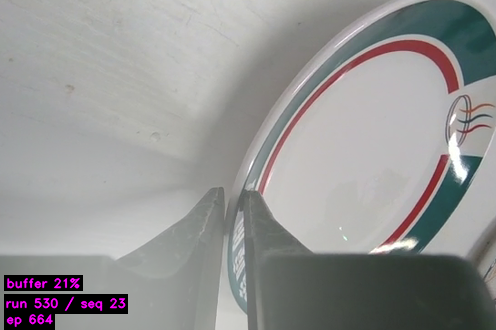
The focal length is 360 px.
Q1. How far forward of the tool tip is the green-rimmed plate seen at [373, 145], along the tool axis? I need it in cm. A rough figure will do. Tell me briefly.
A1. 5 centimetres in the pointing direction.

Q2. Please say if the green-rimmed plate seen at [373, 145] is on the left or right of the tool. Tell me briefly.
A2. Hmm, right.

